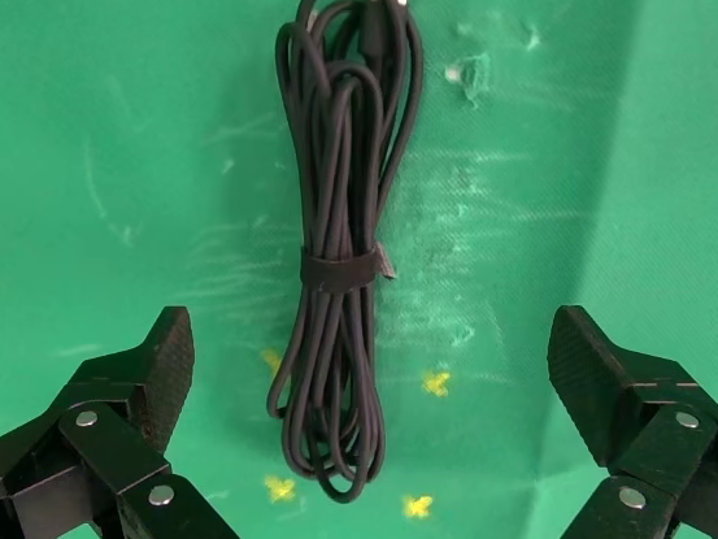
What's the distance to pixel (331, 229) from the camera position (m)? Tell me briefly. Along the camera's viewing axis, pixel (331, 229) is 0.189 metres out.
Which of pixel (556, 68) and pixel (475, 401) is at the front, depth-wise? Use a full sentence. The nearer to the camera, of pixel (556, 68) and pixel (475, 401), is pixel (556, 68).
what depth is pixel (111, 65) at
In m, please. Use a full sentence. Seen from the camera, pixel (111, 65) lies at a depth of 0.197 metres.
Please report the distance between the lens and pixel (181, 168). In m, please. Use a full sentence. In this image, the depth of pixel (181, 168) is roughly 0.207 metres.
Find the distance between pixel (134, 283) and the camera. In m, please. Tell me briefly. Judging by eye, pixel (134, 283) is 0.220 metres from the camera.
Estimate depth: pixel (143, 165). In m, please. Tell me briefly. Pixel (143, 165) has a depth from the camera of 0.207 metres.
